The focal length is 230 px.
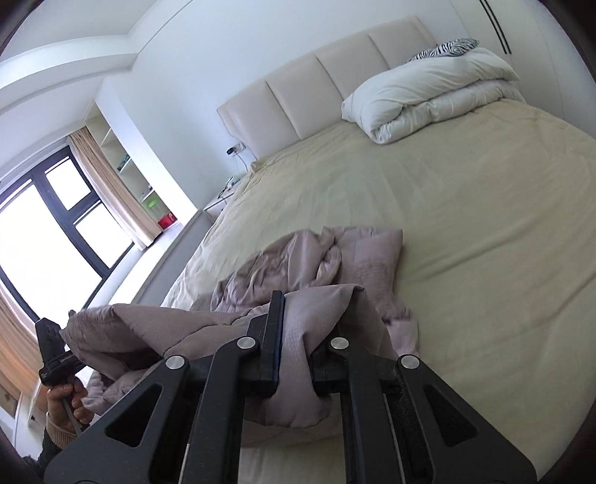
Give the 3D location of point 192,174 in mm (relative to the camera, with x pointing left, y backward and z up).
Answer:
(981, -2111, 672)

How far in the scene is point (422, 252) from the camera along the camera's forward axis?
0.399 m

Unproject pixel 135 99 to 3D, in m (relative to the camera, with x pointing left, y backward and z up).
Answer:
(1.546, -1.598, 1.427)

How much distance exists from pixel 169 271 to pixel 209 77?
170.2 cm

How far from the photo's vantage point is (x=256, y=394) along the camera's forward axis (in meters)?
0.070

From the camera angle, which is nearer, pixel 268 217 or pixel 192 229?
pixel 268 217

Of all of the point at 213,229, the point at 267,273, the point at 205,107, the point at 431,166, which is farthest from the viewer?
the point at 205,107

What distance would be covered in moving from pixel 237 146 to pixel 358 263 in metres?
1.940

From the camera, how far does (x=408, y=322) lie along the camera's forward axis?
30.3cm

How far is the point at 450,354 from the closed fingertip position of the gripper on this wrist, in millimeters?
274

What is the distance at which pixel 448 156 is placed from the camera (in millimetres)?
577

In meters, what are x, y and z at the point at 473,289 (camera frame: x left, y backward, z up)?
(-0.294, -0.280, -0.077)

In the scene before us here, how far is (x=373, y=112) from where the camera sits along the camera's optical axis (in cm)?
81.2

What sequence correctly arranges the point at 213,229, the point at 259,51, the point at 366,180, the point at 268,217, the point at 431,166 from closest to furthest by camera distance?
1. the point at 431,166
2. the point at 366,180
3. the point at 268,217
4. the point at 213,229
5. the point at 259,51

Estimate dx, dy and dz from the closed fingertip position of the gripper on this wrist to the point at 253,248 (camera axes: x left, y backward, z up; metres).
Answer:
(0.125, -0.650, 0.013)

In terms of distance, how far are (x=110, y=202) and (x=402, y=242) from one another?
8.970 feet

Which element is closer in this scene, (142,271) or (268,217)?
(268,217)

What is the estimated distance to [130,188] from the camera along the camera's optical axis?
214.6cm

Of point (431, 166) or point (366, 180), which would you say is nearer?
point (431, 166)

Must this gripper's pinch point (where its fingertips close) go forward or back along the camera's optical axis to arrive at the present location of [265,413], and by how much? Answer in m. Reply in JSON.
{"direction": "back", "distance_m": 0.060}

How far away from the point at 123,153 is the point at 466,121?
300.9 cm

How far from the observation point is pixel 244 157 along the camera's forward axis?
2.037 meters

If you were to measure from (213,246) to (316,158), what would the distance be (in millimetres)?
720

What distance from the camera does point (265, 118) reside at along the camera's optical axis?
1.670 m

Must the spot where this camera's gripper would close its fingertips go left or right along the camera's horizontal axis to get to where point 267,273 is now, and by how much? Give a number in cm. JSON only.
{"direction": "left", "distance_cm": 4.8}

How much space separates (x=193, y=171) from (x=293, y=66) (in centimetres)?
138.7

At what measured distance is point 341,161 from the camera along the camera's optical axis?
39.43 inches
